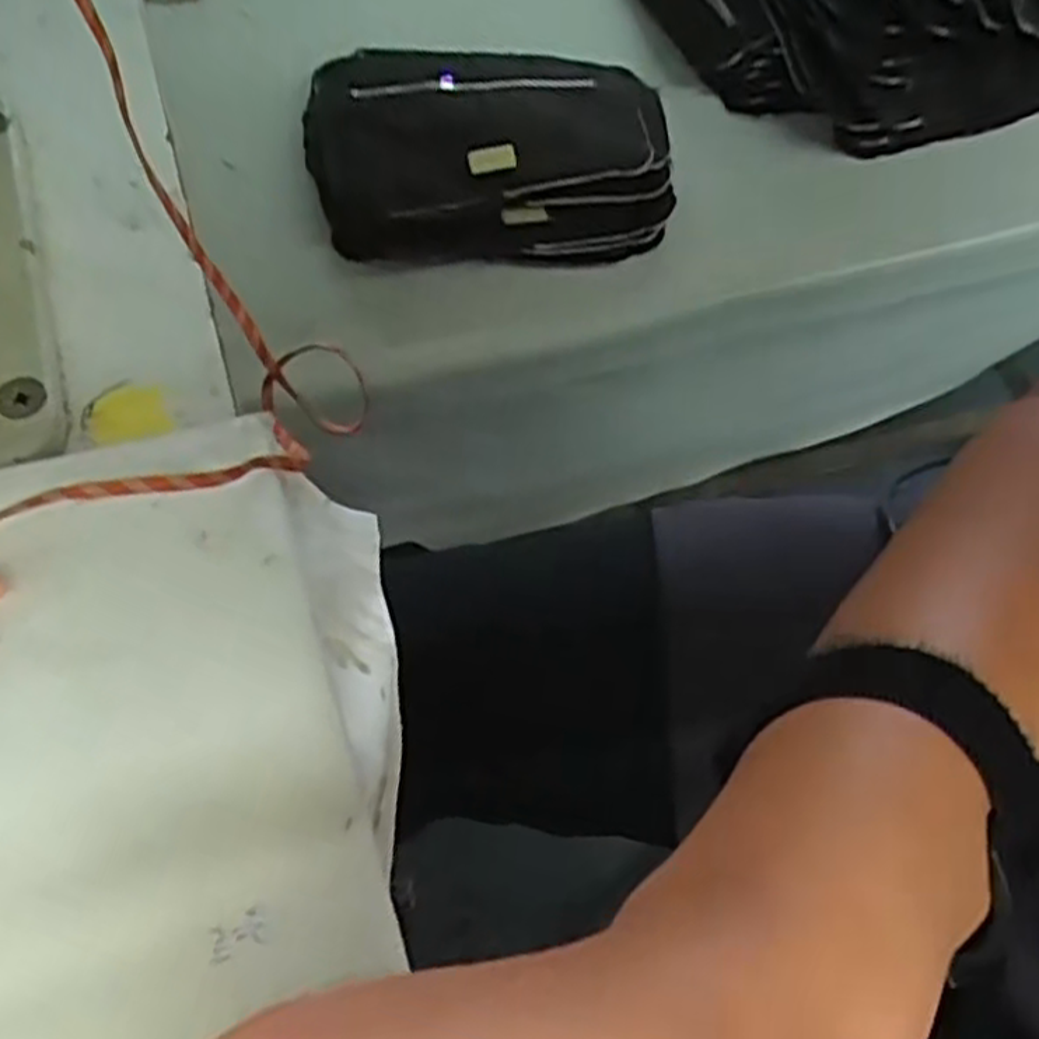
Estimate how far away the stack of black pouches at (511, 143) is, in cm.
61.1
